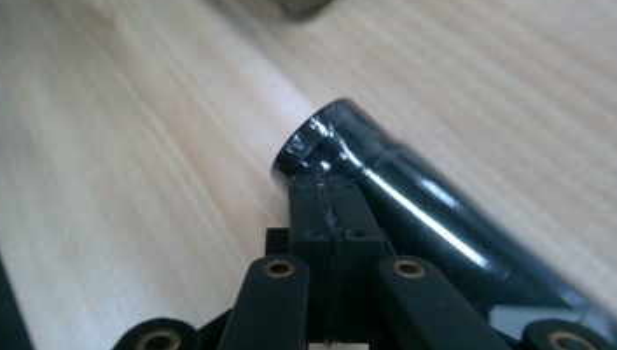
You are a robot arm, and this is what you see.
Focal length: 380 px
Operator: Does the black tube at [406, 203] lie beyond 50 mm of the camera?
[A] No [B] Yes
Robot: B
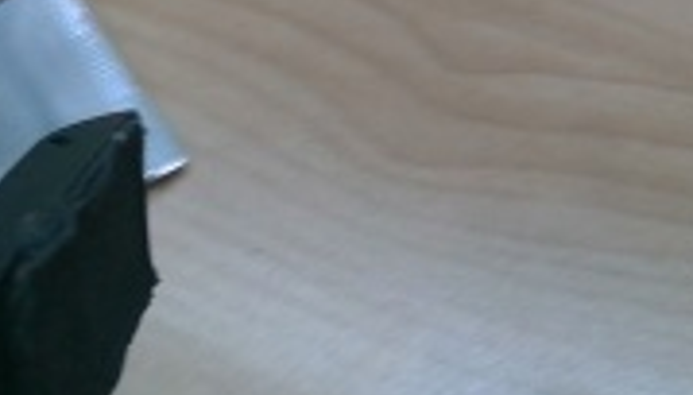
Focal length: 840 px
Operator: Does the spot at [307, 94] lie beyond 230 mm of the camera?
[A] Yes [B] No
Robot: B
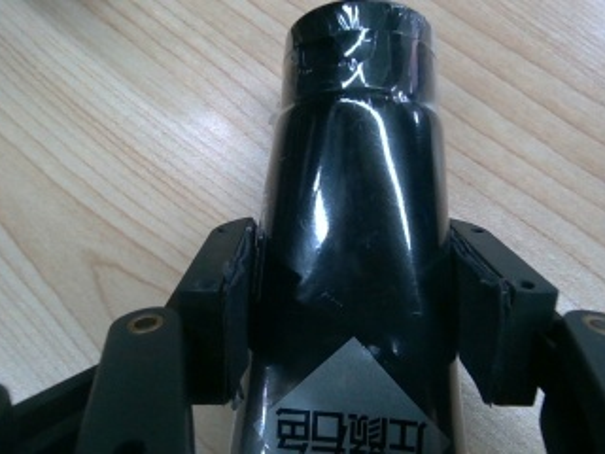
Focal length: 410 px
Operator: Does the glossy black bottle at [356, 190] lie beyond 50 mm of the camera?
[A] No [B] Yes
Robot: B
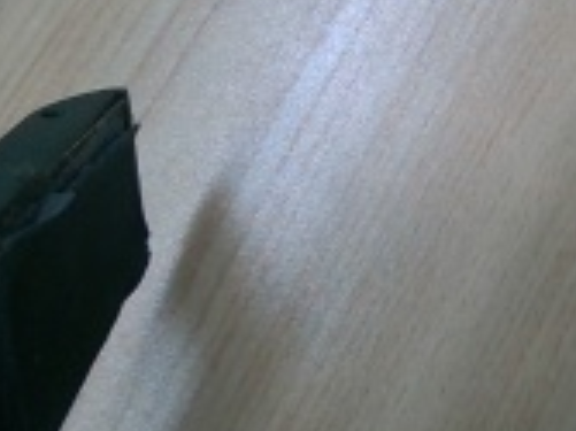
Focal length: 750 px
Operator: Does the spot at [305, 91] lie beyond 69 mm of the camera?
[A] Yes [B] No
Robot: A
